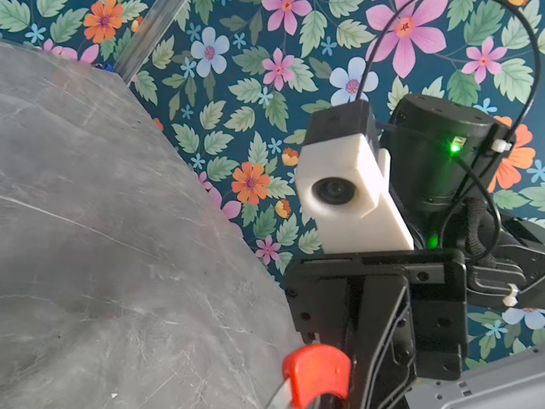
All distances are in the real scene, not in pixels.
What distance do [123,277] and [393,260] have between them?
325 mm

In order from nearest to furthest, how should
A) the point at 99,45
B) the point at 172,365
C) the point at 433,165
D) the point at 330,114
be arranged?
the point at 330,114
the point at 433,165
the point at 172,365
the point at 99,45

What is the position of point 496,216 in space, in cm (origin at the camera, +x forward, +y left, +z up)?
(26.3, -15.9, -1.0)

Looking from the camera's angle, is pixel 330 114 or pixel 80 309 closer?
pixel 330 114

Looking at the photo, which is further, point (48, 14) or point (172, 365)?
point (48, 14)

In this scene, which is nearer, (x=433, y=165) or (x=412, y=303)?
(x=412, y=303)

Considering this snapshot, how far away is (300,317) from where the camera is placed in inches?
8.02

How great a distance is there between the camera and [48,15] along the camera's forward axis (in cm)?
58.5

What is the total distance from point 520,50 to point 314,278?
62.2cm

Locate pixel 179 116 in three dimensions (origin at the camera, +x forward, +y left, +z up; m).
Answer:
(0.804, 0.215, 0.183)

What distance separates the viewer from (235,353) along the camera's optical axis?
0.472m

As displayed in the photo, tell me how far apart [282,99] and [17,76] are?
1.496 feet

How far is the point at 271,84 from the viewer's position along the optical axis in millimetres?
743

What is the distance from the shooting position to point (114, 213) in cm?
46.3

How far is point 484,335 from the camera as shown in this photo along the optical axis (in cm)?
68.5

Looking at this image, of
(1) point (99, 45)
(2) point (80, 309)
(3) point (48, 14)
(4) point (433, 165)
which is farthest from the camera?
(1) point (99, 45)

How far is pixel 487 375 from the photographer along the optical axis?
41.8 centimetres

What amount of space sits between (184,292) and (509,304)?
0.366m

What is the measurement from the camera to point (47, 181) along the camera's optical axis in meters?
0.406

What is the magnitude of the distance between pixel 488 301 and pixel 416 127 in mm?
136

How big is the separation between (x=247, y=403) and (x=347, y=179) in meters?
0.375

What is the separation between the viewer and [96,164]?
19.74 inches

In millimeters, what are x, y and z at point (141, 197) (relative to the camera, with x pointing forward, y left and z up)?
(535, 207, 8)
